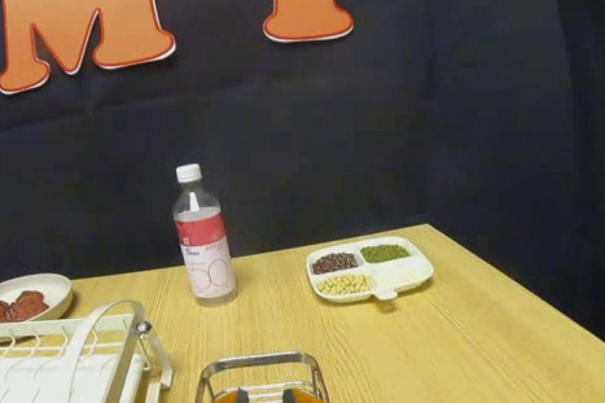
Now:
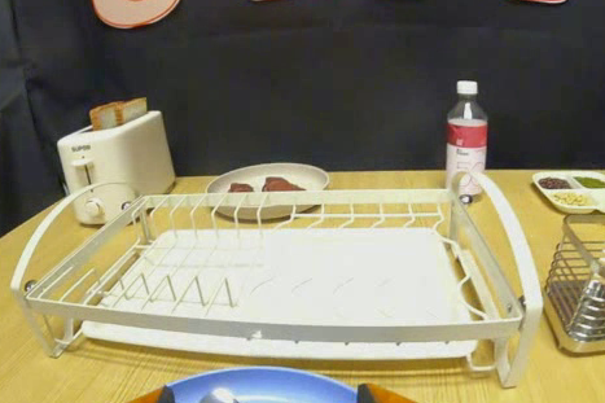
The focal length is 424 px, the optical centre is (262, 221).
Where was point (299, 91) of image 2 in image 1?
[58, 187]
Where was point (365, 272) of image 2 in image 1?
out of view
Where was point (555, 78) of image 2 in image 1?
[343, 129]
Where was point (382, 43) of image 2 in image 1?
[133, 123]
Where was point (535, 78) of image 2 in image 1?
[318, 133]
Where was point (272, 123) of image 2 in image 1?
[40, 224]
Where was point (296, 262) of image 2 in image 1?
out of view
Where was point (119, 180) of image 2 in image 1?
out of view
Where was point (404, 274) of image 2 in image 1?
out of view
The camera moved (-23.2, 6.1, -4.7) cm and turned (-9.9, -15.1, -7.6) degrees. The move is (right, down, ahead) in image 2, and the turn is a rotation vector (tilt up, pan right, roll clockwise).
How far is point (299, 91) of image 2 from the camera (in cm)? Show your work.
In image 1: (58, 187)
Lens distortion: too large to triangulate
Depth ≈ 80.6 cm
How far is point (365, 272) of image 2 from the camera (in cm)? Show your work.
In image 1: out of view, so can't triangulate
Depth ≈ 43.5 cm
